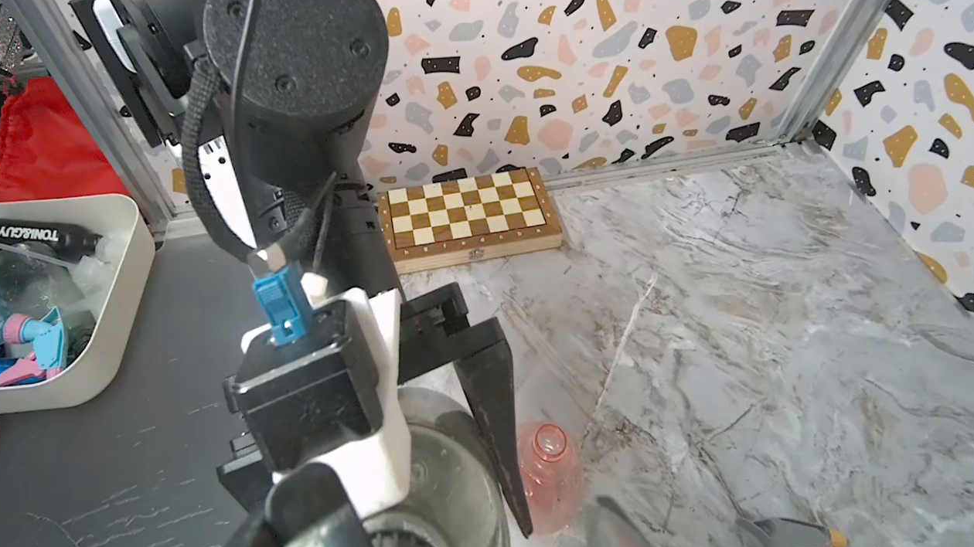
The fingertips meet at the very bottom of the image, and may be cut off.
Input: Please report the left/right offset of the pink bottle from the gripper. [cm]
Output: 8.9 right
